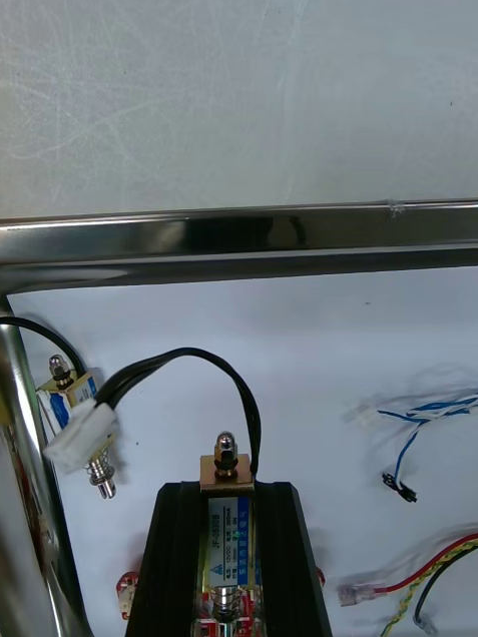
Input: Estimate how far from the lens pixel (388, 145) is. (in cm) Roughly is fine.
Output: Depth: 13 centimetres.
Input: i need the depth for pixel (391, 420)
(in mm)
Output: Looks like 162 millimetres.
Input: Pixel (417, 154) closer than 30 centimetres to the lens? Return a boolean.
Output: True
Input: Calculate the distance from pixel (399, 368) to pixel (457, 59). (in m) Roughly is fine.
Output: My estimate is 0.10 metres.
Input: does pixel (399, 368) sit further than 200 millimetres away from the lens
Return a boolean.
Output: False
